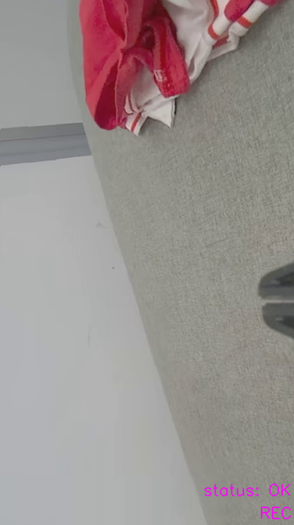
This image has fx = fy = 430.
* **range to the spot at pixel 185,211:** 32.0 centimetres
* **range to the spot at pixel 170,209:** 33.8 centimetres
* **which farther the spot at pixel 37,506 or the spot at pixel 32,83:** the spot at pixel 32,83
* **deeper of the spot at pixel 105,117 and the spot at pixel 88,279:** the spot at pixel 88,279
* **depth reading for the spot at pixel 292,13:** 20.8 centimetres
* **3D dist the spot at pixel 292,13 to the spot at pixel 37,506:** 59.9 centimetres
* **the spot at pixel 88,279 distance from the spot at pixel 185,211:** 34.2 centimetres
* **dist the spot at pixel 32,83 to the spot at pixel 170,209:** 47.2 centimetres
